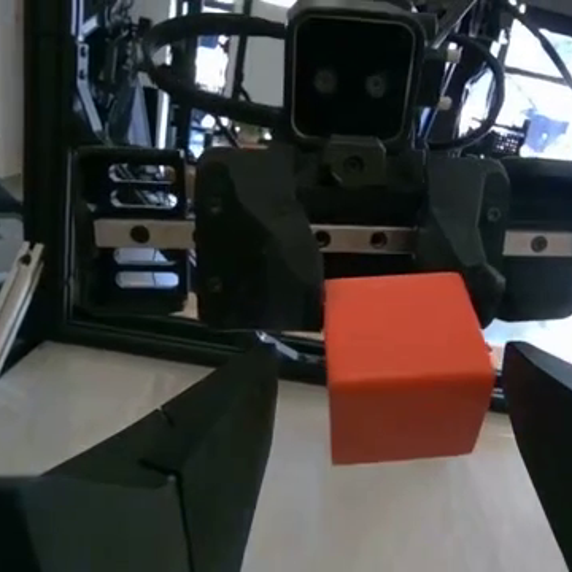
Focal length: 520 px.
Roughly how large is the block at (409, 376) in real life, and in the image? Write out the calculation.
Physical size ≈ 3.7 cm
Edge pixels: (402, 275), (416, 458)
Size in the image = √((416 - 402)² + (458 - 275)²) = 184 px
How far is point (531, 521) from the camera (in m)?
0.425
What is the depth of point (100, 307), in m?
0.184
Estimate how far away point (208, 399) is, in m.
0.078
